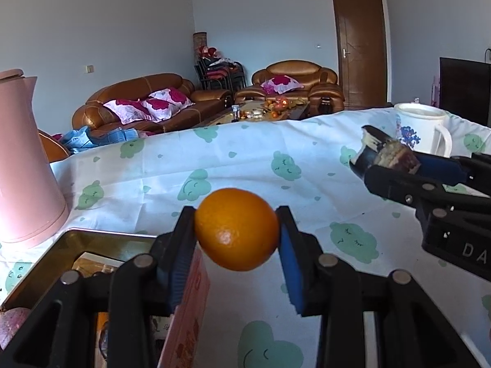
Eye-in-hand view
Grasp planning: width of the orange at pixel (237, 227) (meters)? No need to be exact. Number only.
0.04
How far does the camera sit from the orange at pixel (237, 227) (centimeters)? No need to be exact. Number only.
10
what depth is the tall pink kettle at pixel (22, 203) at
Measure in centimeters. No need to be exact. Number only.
23
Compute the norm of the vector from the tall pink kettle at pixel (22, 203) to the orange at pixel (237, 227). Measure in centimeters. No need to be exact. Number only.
31
